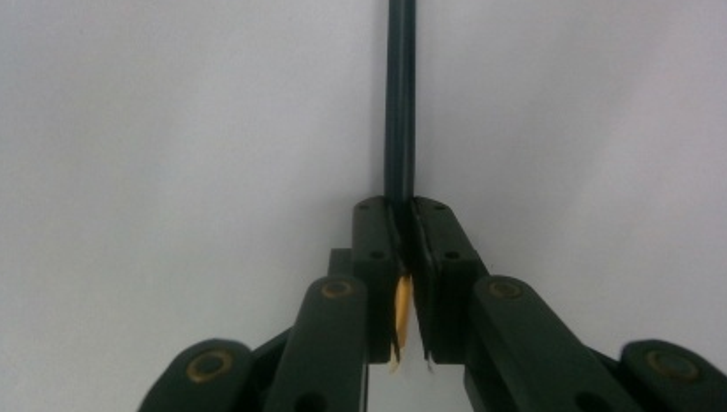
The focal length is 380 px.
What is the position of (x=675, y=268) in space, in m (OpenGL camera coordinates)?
(0.095, -0.019, -0.115)

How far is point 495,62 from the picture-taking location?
4.04 inches

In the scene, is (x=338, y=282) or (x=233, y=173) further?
(x=233, y=173)

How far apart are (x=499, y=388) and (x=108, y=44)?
0.118 metres

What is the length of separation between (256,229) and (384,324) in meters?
0.049

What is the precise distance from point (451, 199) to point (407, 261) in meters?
0.027

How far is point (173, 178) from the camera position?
0.338 ft

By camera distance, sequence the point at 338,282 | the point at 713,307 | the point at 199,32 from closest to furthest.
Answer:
the point at 338,282
the point at 199,32
the point at 713,307

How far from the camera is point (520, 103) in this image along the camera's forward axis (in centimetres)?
10.5

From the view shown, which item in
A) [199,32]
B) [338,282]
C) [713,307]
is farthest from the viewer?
[713,307]

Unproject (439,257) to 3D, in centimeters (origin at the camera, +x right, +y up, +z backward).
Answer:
(1.5, -1.0, -7.4)

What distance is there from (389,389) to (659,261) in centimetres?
9.0

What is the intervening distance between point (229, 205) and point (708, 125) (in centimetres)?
13.7

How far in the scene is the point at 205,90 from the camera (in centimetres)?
10.0

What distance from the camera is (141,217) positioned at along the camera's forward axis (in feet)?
0.342

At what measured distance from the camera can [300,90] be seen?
0.101m

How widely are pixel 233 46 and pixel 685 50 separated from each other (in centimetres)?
12.3

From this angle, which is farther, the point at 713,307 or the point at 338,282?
the point at 713,307

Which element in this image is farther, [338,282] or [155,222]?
[155,222]

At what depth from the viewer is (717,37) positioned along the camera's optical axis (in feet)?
0.343

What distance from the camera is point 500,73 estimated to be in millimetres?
103

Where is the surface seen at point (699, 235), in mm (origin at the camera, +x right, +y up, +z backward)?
(101, -9, -114)

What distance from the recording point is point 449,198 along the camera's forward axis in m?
0.108
